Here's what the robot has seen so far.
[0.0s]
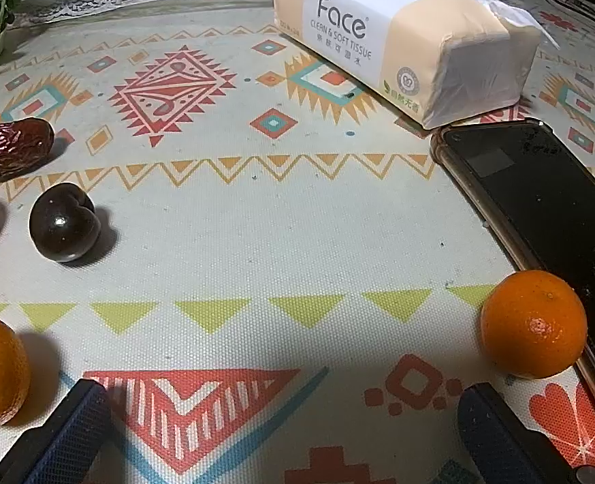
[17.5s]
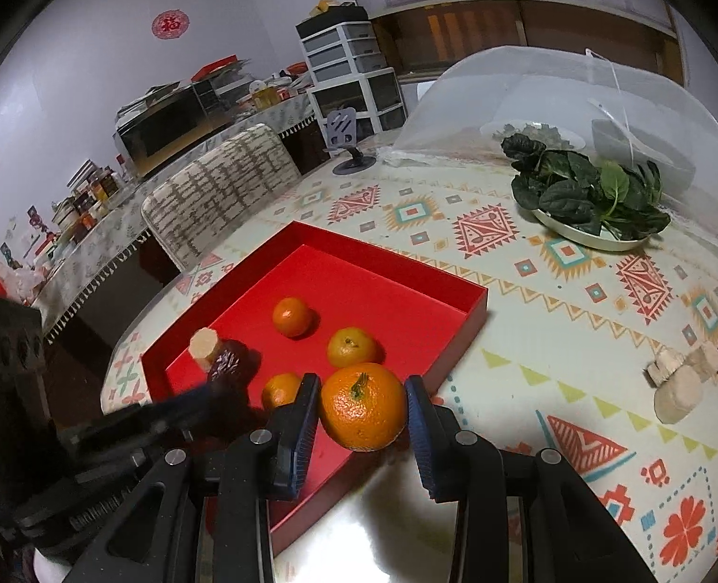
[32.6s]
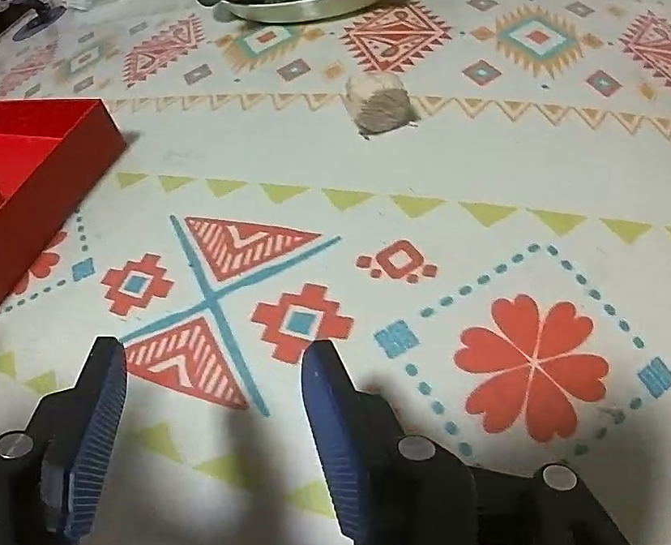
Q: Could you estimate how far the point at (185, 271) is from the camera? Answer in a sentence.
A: I'd estimate 20.4 cm.
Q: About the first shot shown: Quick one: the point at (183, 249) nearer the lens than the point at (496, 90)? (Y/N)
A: Y
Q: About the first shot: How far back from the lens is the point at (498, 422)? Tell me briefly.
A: 8.5 cm.
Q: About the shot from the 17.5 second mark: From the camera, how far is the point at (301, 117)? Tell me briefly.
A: Roughly 135.2 cm from the viewpoint.
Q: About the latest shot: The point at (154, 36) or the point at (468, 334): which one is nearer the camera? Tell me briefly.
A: the point at (468, 334)
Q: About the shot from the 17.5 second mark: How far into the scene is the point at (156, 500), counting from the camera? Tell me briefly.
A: Around 4.5 cm.
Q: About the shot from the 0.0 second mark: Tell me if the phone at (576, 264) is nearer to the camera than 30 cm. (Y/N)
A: Y
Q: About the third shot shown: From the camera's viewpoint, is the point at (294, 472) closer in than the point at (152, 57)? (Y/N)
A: Y
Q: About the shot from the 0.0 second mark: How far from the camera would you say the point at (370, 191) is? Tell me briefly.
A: Roughly 16.7 cm from the viewpoint.
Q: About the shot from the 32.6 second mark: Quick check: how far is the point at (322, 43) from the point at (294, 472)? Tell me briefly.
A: Roughly 25.6 cm in a straight line.
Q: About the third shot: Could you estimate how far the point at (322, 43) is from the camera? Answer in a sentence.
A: That's 29.6 cm.
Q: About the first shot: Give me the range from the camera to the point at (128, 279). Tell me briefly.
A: 13.7 cm.
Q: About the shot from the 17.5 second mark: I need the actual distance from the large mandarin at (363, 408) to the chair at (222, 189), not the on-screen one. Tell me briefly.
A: Somewhere around 65.9 cm.
